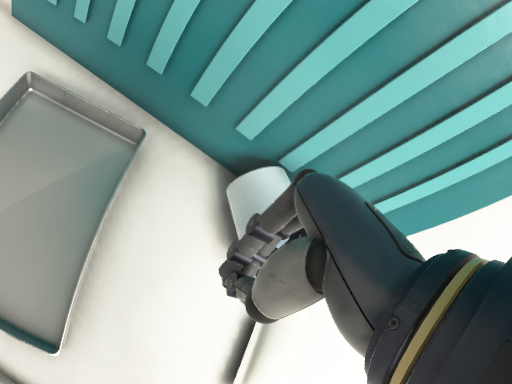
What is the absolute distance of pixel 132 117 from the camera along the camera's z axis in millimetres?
356

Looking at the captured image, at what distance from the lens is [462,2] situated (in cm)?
13.3

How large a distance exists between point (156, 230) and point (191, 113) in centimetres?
17.3

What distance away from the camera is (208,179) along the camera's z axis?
1.305 feet

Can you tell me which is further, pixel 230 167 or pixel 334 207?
pixel 230 167

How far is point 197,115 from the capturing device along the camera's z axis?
1.155 ft

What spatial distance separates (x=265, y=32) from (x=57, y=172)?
30.3 centimetres

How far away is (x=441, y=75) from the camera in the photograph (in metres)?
0.194

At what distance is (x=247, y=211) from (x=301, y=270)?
239 mm

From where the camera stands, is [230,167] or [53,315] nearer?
[53,315]

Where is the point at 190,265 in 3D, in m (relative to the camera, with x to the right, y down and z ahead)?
(-0.089, 0.099, 0.329)

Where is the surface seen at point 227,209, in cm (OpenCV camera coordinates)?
(-4.5, 2.7, 39.8)

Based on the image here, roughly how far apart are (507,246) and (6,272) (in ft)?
2.890

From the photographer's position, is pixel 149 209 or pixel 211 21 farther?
pixel 149 209

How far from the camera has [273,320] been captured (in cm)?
11.9

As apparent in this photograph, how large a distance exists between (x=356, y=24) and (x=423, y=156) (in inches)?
7.44

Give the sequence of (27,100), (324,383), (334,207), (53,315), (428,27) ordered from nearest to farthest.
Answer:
(334,207) < (428,27) < (53,315) < (27,100) < (324,383)

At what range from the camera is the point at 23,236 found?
0.686 ft

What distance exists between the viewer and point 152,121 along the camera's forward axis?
375mm

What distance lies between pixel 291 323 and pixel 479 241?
44.4cm

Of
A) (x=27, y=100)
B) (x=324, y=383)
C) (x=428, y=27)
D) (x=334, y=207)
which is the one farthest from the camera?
(x=324, y=383)

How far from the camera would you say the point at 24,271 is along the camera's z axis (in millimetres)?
197

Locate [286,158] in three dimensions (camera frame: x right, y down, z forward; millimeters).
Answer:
(43, -47, 358)
